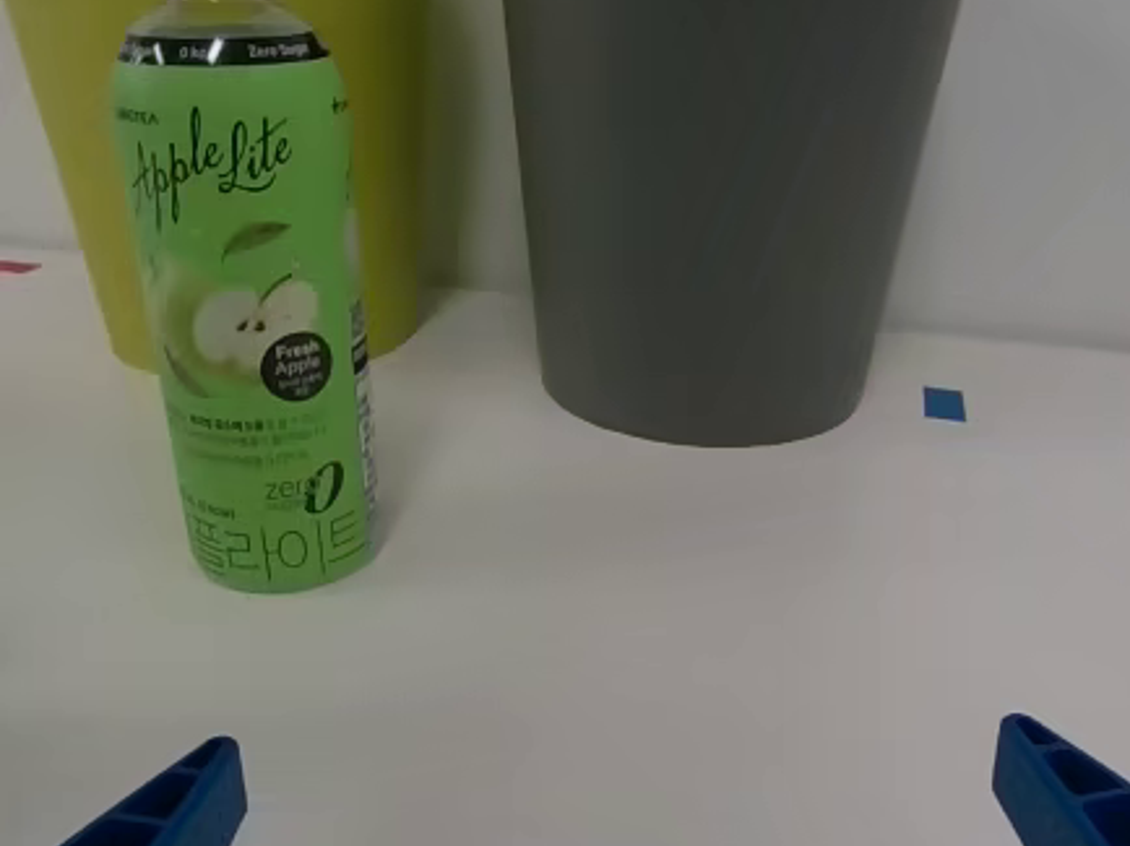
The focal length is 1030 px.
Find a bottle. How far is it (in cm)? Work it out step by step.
Position in the image: (235, 149)
Edge pixels: (135, 238), (353, 214)
Span in the image = √((353 − 135)² + (238 − 214)²) = 219 px
Actual span ≈ 5.9 cm
Distance = focal length × actual span / span in the image = 1030 × 5.9 / 219 = 27.7 cm
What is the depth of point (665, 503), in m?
0.394
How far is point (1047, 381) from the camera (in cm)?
52.1
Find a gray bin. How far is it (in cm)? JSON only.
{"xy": [722, 102], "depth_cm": 36.3}
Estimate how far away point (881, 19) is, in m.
0.357
